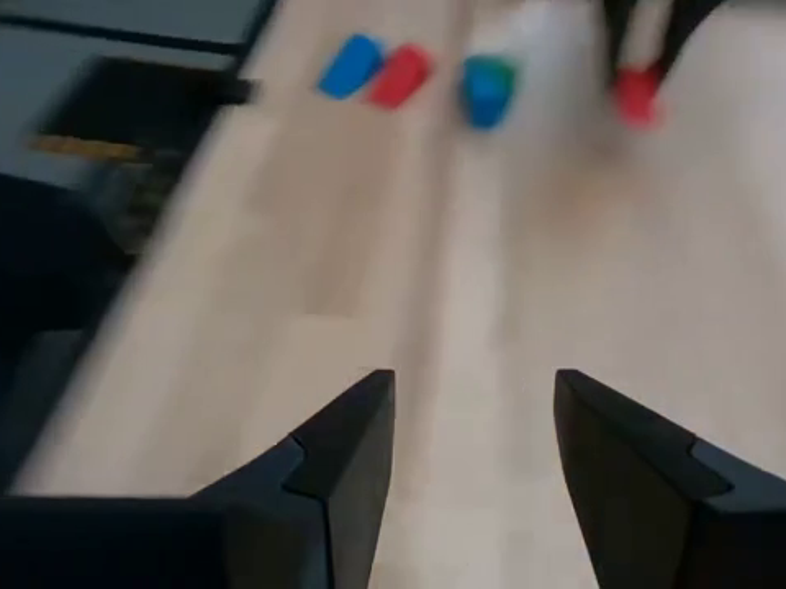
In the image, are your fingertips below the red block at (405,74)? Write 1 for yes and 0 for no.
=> 1.
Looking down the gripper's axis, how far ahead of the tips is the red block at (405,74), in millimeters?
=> 377 mm forward.
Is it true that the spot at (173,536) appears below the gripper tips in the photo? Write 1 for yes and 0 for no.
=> 1.
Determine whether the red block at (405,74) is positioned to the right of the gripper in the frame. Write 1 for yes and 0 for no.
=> 0
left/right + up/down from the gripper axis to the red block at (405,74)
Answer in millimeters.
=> 28 mm left, 75 mm up.
